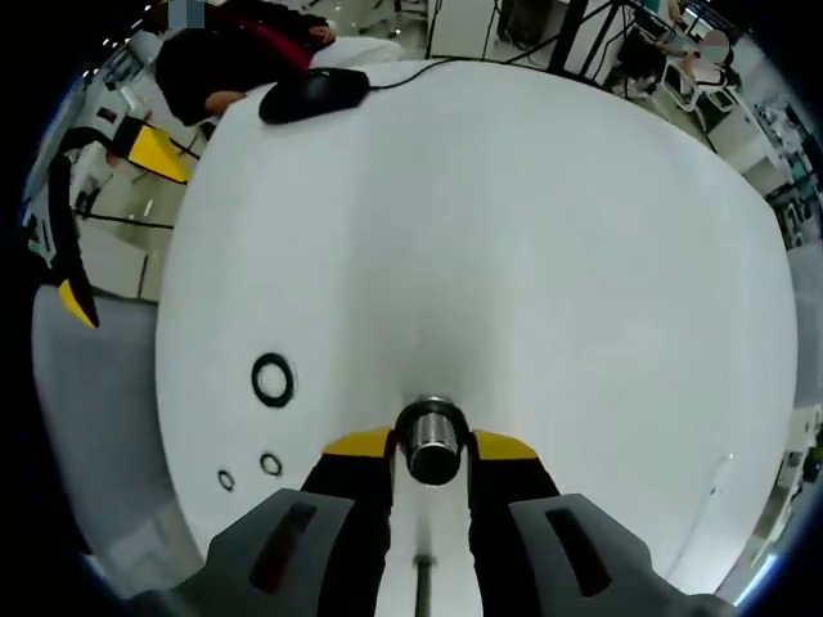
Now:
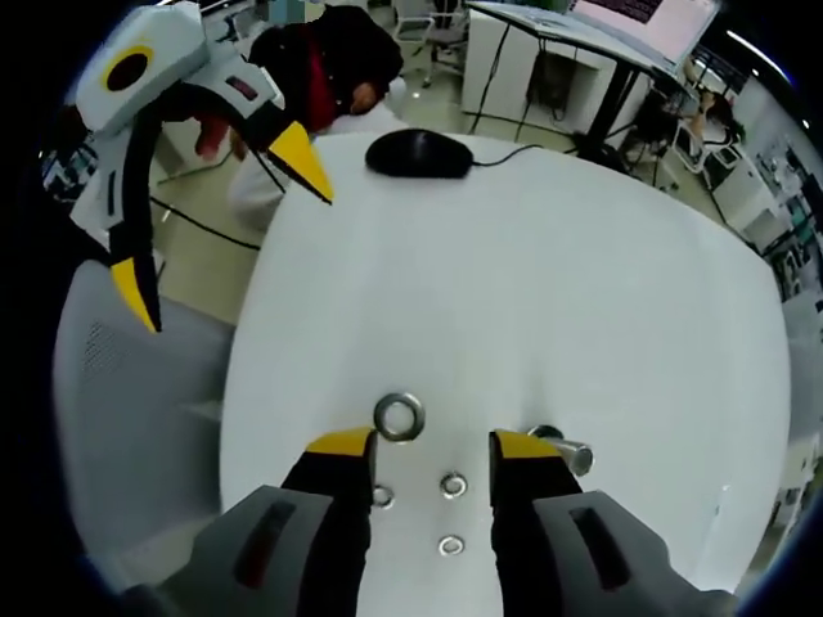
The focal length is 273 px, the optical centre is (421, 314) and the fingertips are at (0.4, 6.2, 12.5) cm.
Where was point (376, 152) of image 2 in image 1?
[267, 102]
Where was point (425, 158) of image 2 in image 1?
[320, 96]
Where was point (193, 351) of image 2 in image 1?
[129, 339]
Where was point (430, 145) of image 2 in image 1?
[328, 82]
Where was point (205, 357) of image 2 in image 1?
[139, 341]
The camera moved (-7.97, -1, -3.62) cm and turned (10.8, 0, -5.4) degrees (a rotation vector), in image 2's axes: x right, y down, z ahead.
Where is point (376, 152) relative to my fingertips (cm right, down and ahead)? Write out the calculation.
Same point in image 1: (267, 102)
Lens distortion: too large to triangulate
Estimated depth ≈ 23.7 cm
Right of the camera ≈ -4.5 cm
Down from the camera ≈ -16.3 cm
Offset = (right, down, depth) - fingertips = (-4.5, -16.3, 23.7) - (0.4, 6.2, 12.5) = (-4.9, -22.5, 11.2) cm
Is that point where the fingertips would close? no
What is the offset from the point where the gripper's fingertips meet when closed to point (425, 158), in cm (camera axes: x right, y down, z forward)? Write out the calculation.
Same point in image 1: (320, 96)
Lens distortion: too large to triangulate
Estimated depth ≈ 23.3 cm
Right of the camera ≈ 0.4 cm
Down from the camera ≈ -15.0 cm
Offset = (right, down, depth) - fingertips = (0.4, -15.0, 23.3) - (0.4, 6.2, 12.5) = (0.0, -21.2, 10.8) cm
Is that point where the fingertips would close? no
